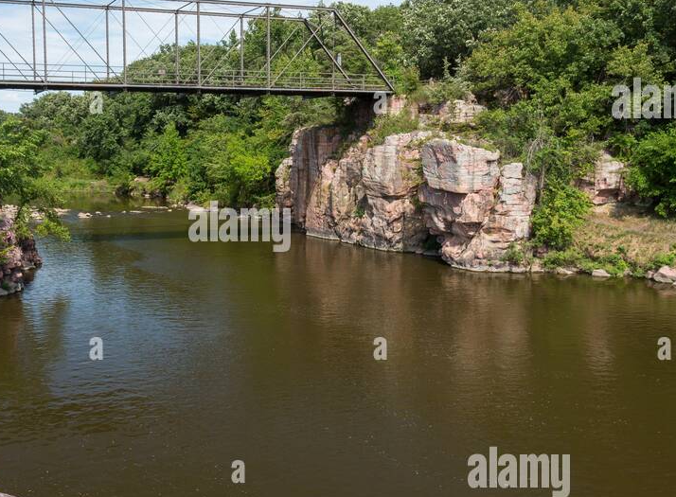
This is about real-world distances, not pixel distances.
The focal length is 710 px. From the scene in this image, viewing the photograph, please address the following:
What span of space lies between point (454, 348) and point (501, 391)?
429 centimetres

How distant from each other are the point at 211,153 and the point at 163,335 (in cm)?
4513

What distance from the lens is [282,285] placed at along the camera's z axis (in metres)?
36.1

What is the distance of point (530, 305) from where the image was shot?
108ft

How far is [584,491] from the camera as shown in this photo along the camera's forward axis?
16.2 m

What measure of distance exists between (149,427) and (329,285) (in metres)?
19.1

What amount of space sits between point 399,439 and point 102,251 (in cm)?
3091

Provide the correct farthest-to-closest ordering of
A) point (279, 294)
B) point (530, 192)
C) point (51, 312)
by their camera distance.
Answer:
point (530, 192), point (279, 294), point (51, 312)

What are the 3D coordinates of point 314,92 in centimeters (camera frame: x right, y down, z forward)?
(-163, -1013, 4679)

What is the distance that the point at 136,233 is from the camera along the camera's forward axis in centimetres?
5175

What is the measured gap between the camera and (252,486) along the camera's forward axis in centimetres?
1555

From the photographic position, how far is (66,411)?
1886cm

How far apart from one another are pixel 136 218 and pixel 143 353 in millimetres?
38958

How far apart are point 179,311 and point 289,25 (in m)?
57.9

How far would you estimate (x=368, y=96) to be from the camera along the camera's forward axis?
169 feet

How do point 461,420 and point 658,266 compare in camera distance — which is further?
point 658,266

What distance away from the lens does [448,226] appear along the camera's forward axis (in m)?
42.0

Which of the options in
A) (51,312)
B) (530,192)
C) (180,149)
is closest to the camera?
(51,312)

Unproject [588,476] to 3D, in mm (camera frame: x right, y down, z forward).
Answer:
(5580, 5175, 16883)

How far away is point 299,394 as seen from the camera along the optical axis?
2103 centimetres

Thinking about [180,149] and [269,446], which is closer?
[269,446]

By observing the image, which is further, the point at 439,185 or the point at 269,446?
the point at 439,185

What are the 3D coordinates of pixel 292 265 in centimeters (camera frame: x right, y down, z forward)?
(-279, 101, 4204)
